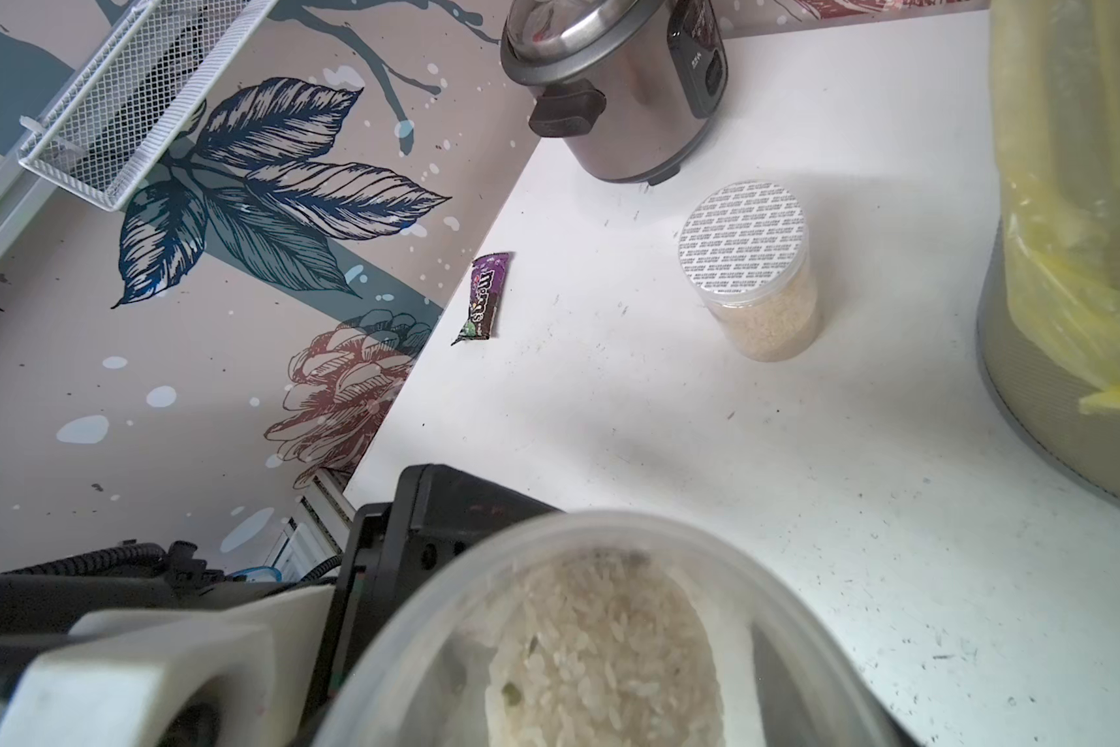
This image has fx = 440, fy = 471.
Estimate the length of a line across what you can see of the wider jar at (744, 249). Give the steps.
Actual size: about 13.6 cm
Opposite edges: (732, 184), (765, 360)
Size in the image = sqrt((765 - 732)^2 + (360 - 184)^2) = 179 px
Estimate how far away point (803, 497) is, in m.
0.328
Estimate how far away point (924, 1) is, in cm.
45.7
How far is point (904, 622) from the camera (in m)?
0.276
